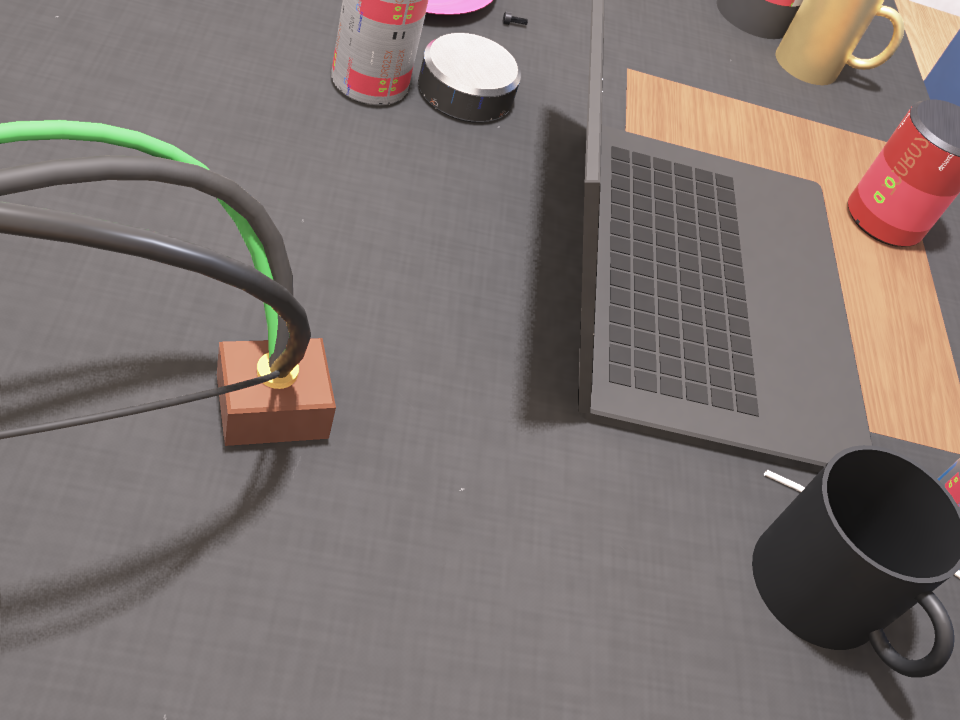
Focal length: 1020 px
hey which is further back, the can at pixel 911,176 or the spot at 632,363
Answer in a sentence.
The more distant is the can at pixel 911,176.

Distance of the mug at pixel 846,581 relative to the can at pixel 911,176? Tell me briefly.
roughly 41.8 centimeters

How far from the spot at 469,447 is the laptop at pixel 710,300? Tell me briefly.
Looks like 24.4 centimeters.

Say the depth of the laptop at pixel 710,300. Answer in a sentence.
It's 78.1 centimeters away.

I want to know how far the mug at pixel 846,581 is from the camera. Tell me briefly.
Depth: 57.7 centimeters.

The spot at 297,251 is how far from the camera? Answer in a sentence.
I'd estimate 72.6 centimeters.

Which one's further back, the spot at 659,169 or the spot at 841,619? Answer in a sentence.
The spot at 659,169 is more distant.

